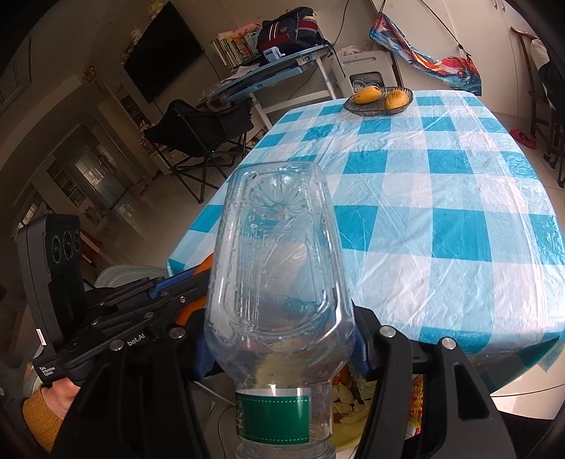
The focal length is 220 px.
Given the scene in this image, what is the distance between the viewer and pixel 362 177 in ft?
0.766

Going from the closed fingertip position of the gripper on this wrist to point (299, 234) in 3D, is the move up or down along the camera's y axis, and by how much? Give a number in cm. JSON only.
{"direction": "up", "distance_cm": 3.7}

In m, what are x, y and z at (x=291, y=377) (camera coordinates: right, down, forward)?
(0.003, 0.052, 0.069)

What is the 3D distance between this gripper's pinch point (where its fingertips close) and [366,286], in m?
0.064

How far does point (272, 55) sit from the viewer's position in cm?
79.2

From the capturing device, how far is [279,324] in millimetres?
78

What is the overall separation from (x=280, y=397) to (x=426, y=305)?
112mm

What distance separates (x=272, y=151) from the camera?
0.385 m

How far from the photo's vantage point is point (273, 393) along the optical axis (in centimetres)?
6.4

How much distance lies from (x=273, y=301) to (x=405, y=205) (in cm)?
16.3

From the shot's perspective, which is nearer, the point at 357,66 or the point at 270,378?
the point at 270,378

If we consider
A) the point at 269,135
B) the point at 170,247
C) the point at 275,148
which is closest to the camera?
the point at 275,148

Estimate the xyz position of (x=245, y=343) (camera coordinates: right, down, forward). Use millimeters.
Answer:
(-14, 40, 73)

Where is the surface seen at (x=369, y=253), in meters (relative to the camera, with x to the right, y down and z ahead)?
(0.071, 0.014, 0.167)

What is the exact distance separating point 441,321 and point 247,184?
14.7 cm

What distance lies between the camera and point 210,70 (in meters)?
1.411

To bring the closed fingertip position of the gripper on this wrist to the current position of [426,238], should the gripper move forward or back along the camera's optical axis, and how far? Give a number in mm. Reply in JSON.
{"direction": "forward", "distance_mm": 19}

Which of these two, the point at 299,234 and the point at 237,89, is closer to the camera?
the point at 299,234

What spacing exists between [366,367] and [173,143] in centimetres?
133.6

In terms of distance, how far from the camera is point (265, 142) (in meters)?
0.429

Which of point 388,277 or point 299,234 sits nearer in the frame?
point 299,234

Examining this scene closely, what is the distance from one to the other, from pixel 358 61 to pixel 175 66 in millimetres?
1682

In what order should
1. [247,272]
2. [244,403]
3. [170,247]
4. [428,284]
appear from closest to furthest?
1. [244,403]
2. [247,272]
3. [428,284]
4. [170,247]

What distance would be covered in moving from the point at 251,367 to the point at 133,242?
2267mm

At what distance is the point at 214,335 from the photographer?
2.97 inches

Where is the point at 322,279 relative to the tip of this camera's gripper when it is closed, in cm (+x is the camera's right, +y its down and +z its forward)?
(1.5, -1.9, -4.2)

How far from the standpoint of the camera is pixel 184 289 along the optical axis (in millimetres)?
140
